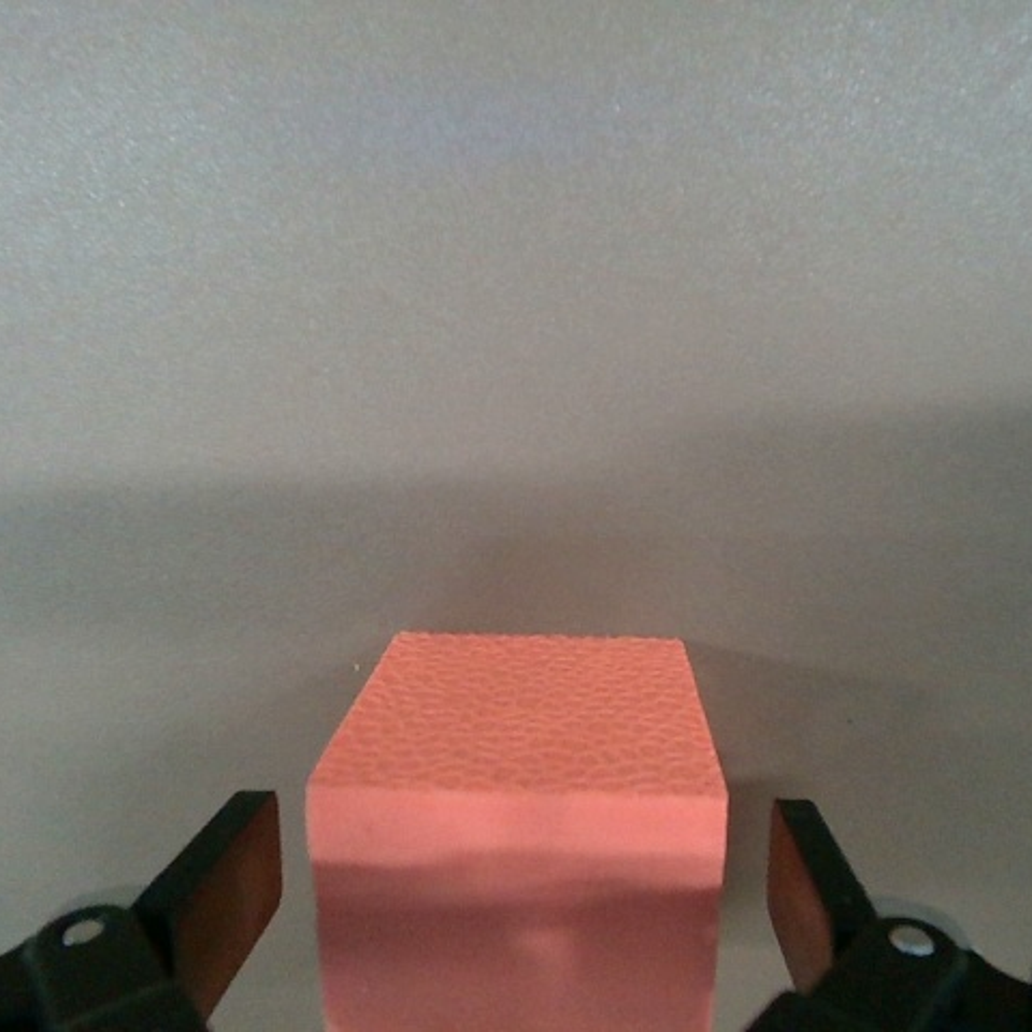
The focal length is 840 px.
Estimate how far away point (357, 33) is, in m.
0.144
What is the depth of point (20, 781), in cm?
17.9
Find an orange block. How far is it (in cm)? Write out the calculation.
Position in the image: (517, 807)
Edges: (308, 833), (723, 833)
Size in pixels = 723 − 308 = 415 px
Actual size ≈ 5.8 cm
Depth = focal length × actual size / size in pixels = 840 × 5.8 / 415 = 11.7 cm
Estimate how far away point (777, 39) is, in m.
0.144
